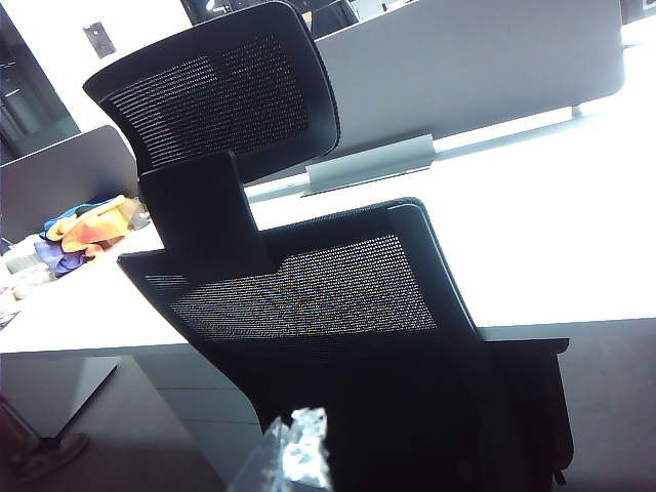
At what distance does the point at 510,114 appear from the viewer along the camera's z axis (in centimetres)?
110.7

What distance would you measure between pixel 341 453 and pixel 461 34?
892 mm

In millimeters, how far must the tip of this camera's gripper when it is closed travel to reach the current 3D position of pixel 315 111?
402

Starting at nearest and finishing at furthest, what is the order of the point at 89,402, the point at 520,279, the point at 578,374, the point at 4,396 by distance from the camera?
the point at 520,279
the point at 578,374
the point at 4,396
the point at 89,402

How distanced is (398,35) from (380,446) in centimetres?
86.9

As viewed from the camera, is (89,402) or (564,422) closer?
(564,422)

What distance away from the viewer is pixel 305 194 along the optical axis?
51.19 inches

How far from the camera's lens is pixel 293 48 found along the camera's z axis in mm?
442

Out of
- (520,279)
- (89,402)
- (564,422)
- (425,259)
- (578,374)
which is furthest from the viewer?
(89,402)

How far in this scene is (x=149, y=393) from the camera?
87.10 inches

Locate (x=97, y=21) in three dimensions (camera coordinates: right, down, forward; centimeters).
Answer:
(-186.6, -176.9, 369.8)

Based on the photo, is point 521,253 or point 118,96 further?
point 521,253

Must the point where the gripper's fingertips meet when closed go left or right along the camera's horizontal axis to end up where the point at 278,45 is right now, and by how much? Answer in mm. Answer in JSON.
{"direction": "left", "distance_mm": 44}

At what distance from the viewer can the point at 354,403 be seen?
27.91 inches

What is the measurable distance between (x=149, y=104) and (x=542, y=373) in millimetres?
684

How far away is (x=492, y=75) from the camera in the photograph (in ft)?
3.505

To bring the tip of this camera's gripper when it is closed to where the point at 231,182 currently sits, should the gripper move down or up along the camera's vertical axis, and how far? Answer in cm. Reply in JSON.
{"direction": "up", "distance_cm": 9.8}

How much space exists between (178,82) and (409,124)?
2.633 feet

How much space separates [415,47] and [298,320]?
760 mm

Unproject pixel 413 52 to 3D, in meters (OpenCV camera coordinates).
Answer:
(0.185, -0.445, 1.086)

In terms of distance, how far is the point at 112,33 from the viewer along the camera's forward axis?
3787 mm

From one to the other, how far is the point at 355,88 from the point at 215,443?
107.4 cm

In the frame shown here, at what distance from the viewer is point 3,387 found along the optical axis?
197.3 centimetres

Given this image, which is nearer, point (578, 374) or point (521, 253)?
point (521, 253)

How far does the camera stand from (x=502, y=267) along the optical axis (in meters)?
0.682

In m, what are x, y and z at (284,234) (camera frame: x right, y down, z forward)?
(-0.052, -0.011, 0.485)

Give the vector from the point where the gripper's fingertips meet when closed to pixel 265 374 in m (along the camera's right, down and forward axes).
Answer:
(-0.098, 0.168, 0.641)
